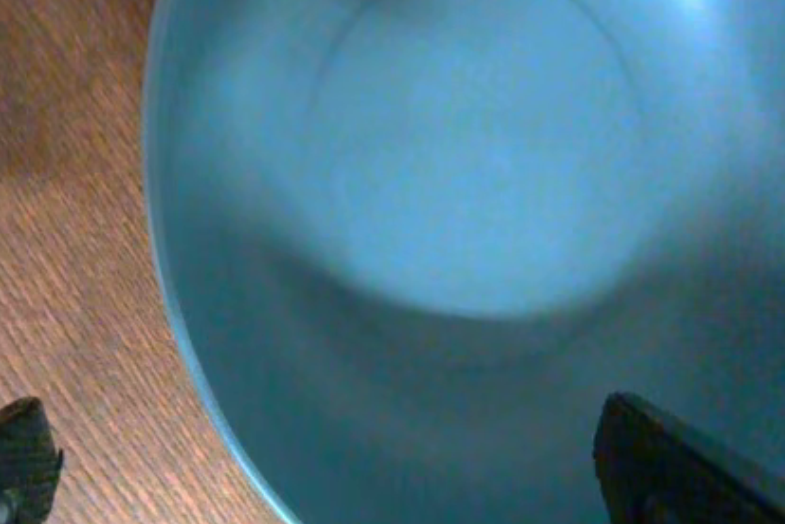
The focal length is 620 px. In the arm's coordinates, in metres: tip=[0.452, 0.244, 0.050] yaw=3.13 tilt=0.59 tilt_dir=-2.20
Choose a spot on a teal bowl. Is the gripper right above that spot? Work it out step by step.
Teal bowl: pixel (526, 143)
Going straight down, the gripper lands at: (238, 351)
Gap right in the picture: about 0.084 m
Gap up in the picture: about 0.056 m
Picture right, in the arm's axes = (cos(yaw), sin(yaw)) = (cos(3.13), sin(3.13)) = (-1.000, 0.012)
Picture up, in the arm's axes = (-sin(yaw), cos(yaw)) = (-0.012, -1.000)
Move = gap right * picture right + gap up * picture up = 0.084 * (-1.000, 0.012) + 0.056 * (-0.012, -1.000) = (-0.085, -0.055) m
Goal = tip + move = (0.452, 0.244) + (-0.085, -0.055) = (0.367, 0.189) m
Length of the move = sqrt((-0.085)^2 + (-0.055)^2) = 0.101 m
Lined up (within 0.02 m)? 0.101 >= 0.02, so no
